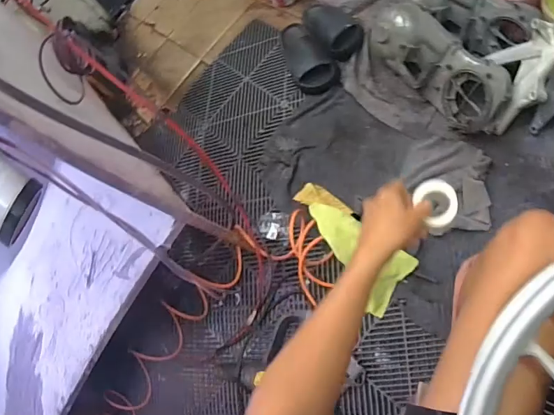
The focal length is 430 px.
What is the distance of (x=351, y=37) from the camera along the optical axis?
3.603ft

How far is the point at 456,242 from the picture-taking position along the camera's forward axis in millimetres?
862

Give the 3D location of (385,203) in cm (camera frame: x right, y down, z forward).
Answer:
(12.9, -0.5, 50.0)

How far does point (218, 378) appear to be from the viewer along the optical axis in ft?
3.27

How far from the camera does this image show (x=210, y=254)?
1.11 metres

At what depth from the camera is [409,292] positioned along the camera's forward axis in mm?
862

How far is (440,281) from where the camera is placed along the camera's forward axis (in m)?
0.84

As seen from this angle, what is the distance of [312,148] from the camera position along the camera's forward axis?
1.07 meters

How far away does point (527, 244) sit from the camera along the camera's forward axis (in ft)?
1.16

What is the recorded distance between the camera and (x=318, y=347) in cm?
38.6
